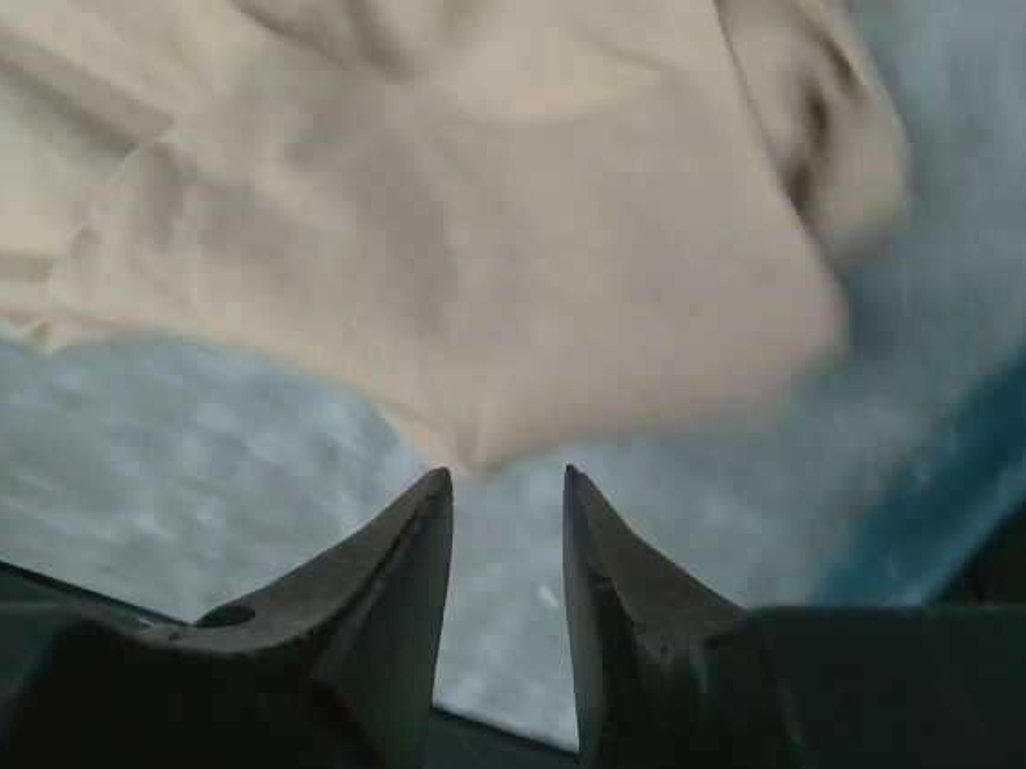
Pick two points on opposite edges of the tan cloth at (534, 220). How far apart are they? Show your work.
Real size: about 29.5 cm
Edge pixels: (89, 220), (887, 220)
Size in the image = 887 - 89 = 798 px
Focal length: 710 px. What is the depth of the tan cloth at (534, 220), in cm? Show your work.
Depth = focal length * real size / size in the image = 710 * 29.5 / 798 = 26.2 cm
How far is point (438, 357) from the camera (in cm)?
26.2
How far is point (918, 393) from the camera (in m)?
0.242
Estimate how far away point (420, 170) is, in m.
0.255
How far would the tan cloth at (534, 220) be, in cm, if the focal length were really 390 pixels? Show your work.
Depth = focal length * real size / size in the image = 390 * 29.5 / 798 = 14.4 cm
